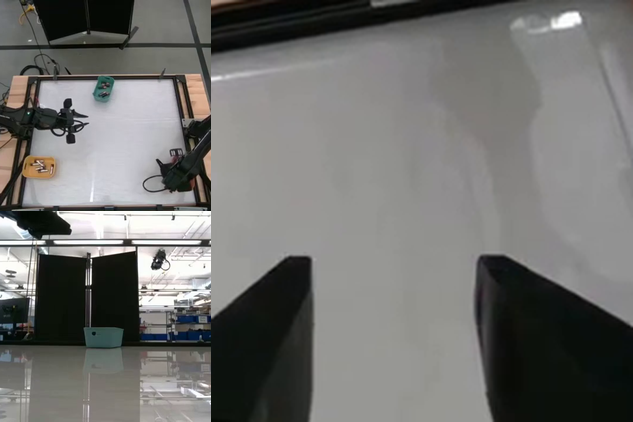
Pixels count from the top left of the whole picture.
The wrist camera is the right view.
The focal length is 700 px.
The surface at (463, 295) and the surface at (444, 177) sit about 10.4 centimeters from each other.
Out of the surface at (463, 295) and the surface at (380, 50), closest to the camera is the surface at (463, 295).
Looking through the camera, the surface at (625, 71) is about 53.5 centimeters away.
